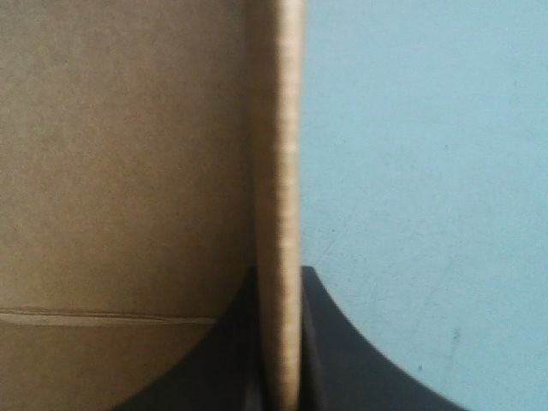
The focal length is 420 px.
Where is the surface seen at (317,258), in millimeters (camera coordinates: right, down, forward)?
(33, 55, 318)

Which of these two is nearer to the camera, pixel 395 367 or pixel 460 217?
pixel 395 367

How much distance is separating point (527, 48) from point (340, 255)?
247 mm

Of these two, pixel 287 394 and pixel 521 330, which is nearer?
pixel 287 394

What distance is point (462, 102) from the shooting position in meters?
0.354

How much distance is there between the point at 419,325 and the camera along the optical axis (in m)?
0.320

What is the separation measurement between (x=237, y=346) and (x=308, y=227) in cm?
24.4

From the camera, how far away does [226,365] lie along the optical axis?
0.072 m

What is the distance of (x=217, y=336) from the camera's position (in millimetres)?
83

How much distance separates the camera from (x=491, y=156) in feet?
1.149

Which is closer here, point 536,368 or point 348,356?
point 348,356

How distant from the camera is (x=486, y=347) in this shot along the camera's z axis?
324 millimetres

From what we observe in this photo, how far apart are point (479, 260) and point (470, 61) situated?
16.6cm

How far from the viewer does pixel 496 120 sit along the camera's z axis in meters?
0.355

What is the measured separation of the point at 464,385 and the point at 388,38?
27.7 cm

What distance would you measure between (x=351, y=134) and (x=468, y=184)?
0.104 meters

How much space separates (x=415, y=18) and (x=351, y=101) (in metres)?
0.094

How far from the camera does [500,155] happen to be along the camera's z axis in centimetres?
35.1

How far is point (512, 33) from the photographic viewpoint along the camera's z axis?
36.9 centimetres

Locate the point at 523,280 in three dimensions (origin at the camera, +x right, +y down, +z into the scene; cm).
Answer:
(19.8, 7.5, 33.7)

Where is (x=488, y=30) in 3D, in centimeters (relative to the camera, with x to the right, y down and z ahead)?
(18.5, -13.3, 36.6)
